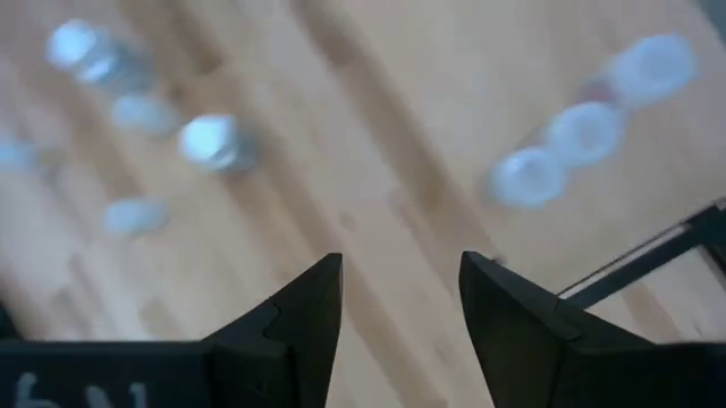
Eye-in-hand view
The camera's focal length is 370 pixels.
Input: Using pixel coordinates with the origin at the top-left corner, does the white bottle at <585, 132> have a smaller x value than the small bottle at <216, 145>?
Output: no
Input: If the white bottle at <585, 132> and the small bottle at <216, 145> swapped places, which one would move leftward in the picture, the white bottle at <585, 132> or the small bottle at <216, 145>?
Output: the white bottle
